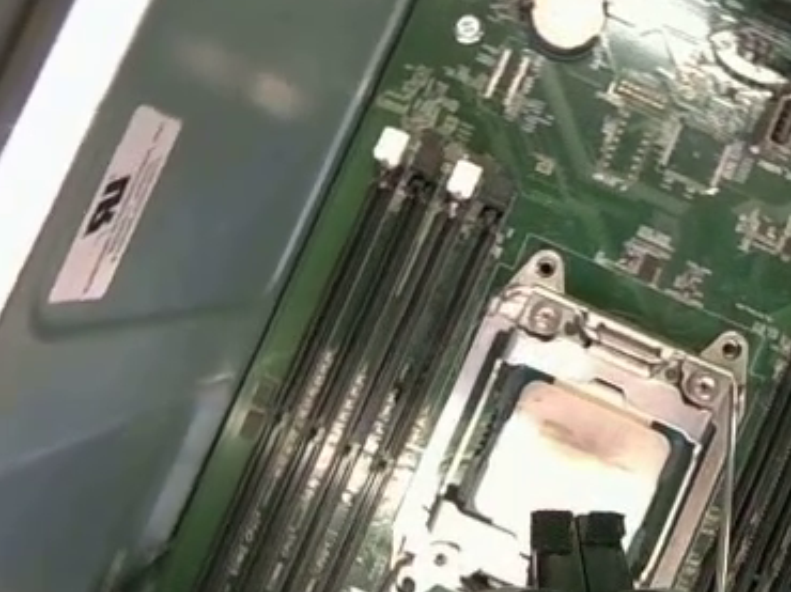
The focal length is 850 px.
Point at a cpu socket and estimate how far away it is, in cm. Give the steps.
Position in the image: (576, 411)
Edges: (440, 412), (702, 527)
Apparent size = sqrt((702 - 440)^2 + (527 - 412)^2) = 286 px
Actual size: about 7.8 cm
Distance from the camera = focal length * actual size / apparent size = 850 * 7.8 / 286 = 23.2 cm
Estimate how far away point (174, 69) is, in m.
0.121
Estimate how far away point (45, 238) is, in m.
0.086
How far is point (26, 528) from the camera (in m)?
0.144
